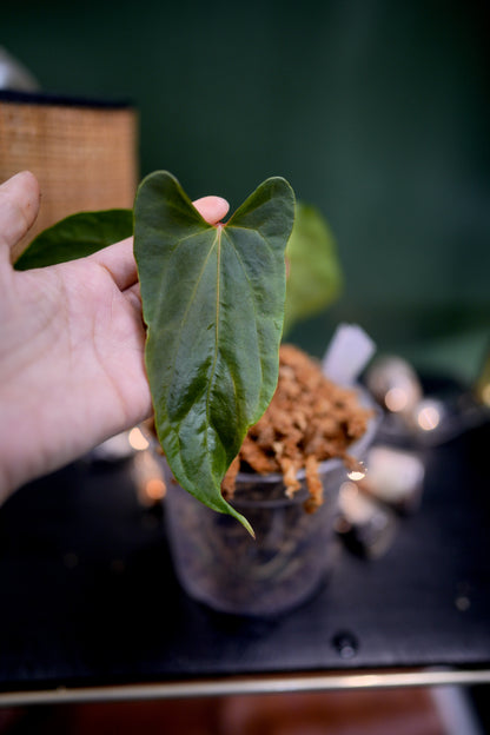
From where this photo was taken, how far away is the clear plastic pot at (264, 556)?
~349 mm.
From where this photo was taken, how far away is the white plastic stake at (348, 353)?
~366 mm.
From where this photo was taken, how far away is the anthurium leaf at (209, 323)?
~282 mm.
From where this photo was taken, how far away is the surface at (97, 370)?
~293 mm.
From where this photo was taken, how far away is the surface at (111, 601)?
~376 mm.
